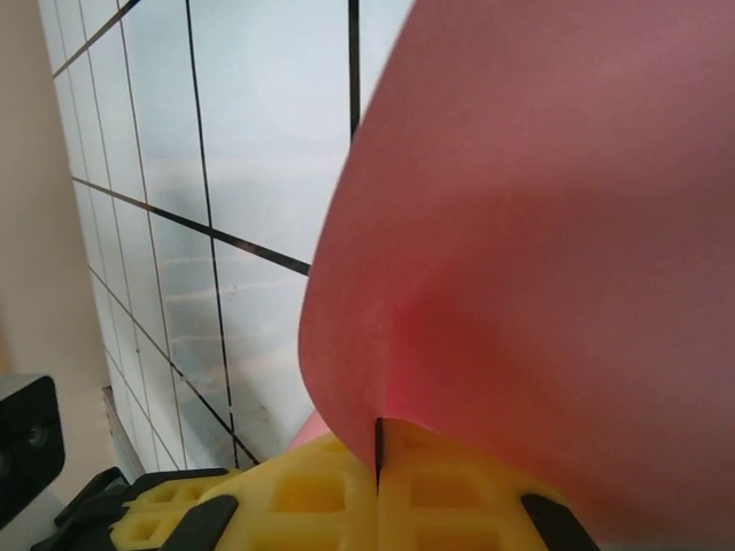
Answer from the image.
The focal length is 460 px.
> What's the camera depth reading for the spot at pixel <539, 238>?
~0.068 metres
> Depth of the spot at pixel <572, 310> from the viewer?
~0.067 metres
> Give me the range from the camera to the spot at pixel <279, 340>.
~0.158 metres
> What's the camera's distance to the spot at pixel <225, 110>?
~0.157 metres
